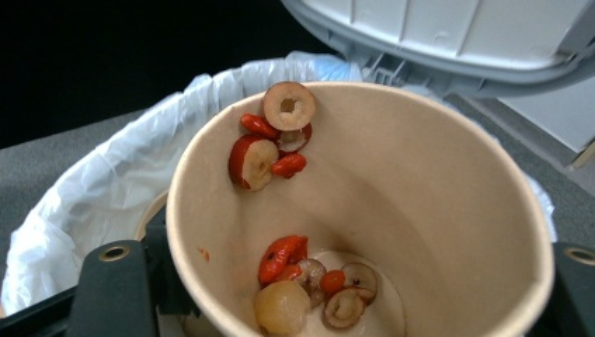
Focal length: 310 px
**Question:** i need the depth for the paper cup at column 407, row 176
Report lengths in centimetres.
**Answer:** 10.7 centimeters

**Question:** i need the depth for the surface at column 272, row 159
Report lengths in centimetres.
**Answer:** 10.6 centimeters

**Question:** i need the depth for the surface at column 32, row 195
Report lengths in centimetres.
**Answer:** 118.4 centimeters

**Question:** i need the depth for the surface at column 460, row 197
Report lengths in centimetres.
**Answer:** 8.8 centimeters

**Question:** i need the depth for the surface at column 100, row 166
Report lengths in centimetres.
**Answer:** 15.3 centimeters

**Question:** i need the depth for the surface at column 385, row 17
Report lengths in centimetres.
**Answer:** 16.9 centimeters

